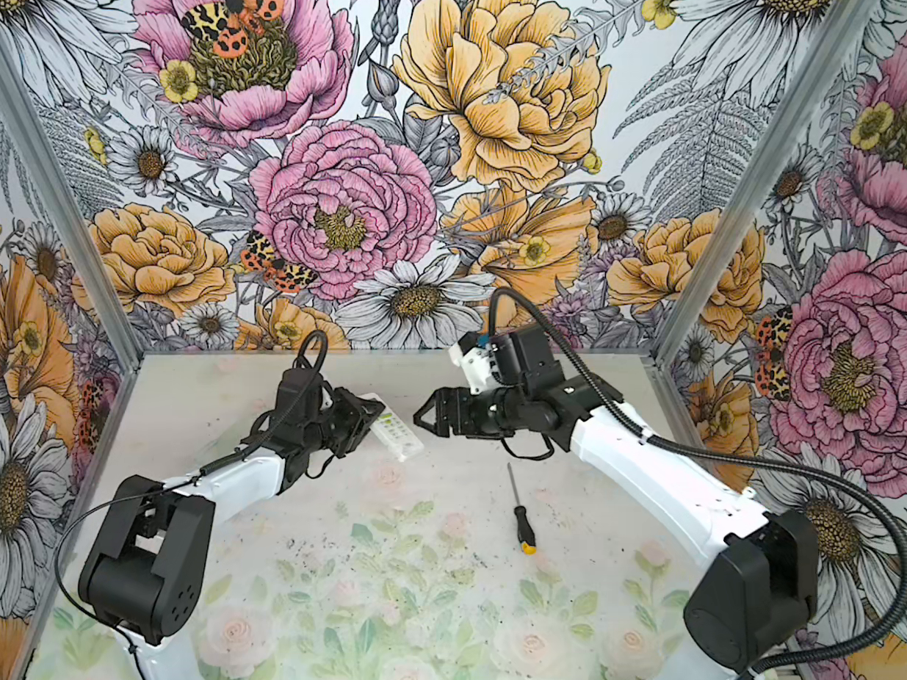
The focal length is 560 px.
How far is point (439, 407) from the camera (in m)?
0.75
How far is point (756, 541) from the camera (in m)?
0.49
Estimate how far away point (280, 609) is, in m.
0.88
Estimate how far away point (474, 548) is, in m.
0.95
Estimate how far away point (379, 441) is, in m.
0.89
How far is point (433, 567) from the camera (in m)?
0.93
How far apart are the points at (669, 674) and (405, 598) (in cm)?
39.4
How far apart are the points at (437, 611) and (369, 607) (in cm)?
10.8
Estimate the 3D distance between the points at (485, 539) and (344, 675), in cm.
32.1
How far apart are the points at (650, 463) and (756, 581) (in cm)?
12.7
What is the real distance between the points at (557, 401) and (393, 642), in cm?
47.7
